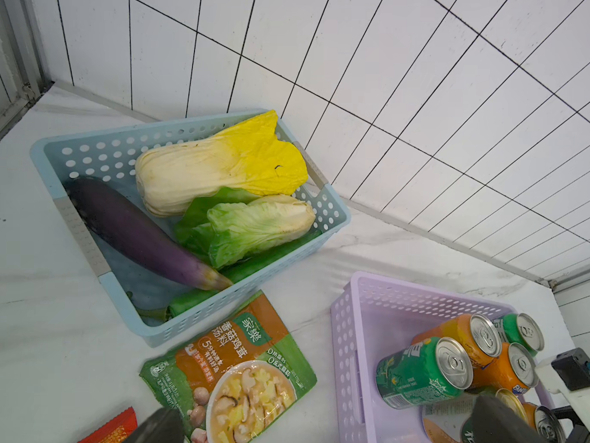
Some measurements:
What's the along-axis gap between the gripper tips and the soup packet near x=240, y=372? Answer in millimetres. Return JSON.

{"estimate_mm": 169}

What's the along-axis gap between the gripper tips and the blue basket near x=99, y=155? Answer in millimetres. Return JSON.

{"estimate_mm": 261}

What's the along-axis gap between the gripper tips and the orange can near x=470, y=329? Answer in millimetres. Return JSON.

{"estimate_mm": 228}

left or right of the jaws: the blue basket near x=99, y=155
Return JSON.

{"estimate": "left"}

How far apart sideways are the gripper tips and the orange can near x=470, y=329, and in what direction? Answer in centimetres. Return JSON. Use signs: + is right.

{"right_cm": 20.3}

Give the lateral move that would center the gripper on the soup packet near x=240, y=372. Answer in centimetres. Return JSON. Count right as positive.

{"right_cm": -7.8}

